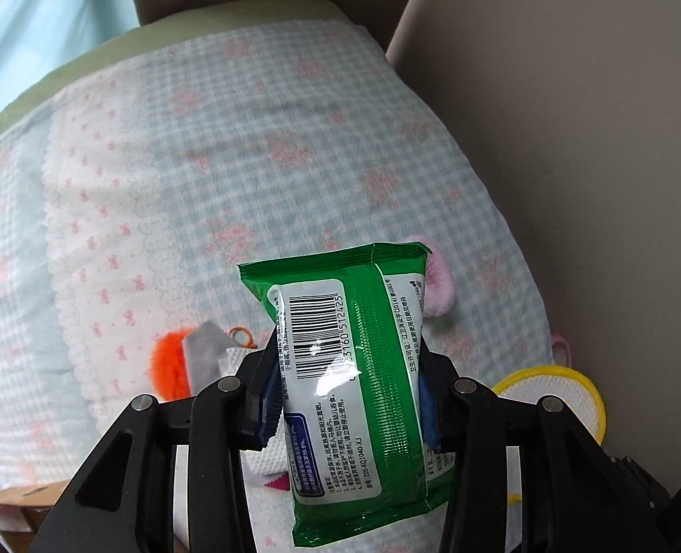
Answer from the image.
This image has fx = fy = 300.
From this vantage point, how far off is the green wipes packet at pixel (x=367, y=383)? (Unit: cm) Roughly 8.5 centimetres.
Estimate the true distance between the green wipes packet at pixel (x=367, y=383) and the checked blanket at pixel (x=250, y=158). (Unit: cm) About 28.8 centimetres.
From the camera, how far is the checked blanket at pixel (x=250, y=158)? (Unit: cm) Around 30.1 centimetres.
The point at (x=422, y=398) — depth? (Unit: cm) 8.3 centimetres or so.
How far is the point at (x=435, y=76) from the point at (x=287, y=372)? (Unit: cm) About 64.9 centimetres, straight-line.
